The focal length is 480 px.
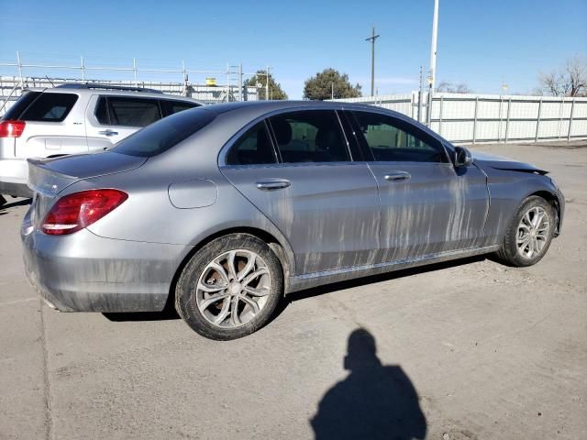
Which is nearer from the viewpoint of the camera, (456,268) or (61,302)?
(61,302)

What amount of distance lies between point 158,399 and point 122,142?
2103 millimetres

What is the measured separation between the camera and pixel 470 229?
13.9 ft

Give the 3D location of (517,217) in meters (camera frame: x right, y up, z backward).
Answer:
(2.14, 0.02, -4.56)

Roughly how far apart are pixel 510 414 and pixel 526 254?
262cm

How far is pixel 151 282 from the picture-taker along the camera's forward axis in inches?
116

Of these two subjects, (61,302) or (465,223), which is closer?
(61,302)

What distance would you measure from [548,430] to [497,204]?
240 cm

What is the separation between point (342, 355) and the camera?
306cm

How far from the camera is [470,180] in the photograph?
13.8 feet

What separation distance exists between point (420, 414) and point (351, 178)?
1.74 meters

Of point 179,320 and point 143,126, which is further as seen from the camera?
point 143,126

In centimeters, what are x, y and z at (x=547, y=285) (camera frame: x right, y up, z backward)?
(228, -59, -430)

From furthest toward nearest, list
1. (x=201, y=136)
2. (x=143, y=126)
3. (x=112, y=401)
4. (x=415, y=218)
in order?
(x=143, y=126)
(x=415, y=218)
(x=201, y=136)
(x=112, y=401)

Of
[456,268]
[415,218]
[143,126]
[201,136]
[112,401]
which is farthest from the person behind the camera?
[143,126]

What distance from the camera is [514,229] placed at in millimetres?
4555

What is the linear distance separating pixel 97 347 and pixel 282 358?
4.04ft

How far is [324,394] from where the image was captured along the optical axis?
2.64 m

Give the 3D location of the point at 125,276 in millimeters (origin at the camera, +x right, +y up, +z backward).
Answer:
(-1008, -338, -2869)

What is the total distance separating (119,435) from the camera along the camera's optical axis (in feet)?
7.55

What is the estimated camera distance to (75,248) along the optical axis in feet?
9.04

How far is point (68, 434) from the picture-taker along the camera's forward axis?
2307mm

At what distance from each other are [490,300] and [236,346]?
2.15 m
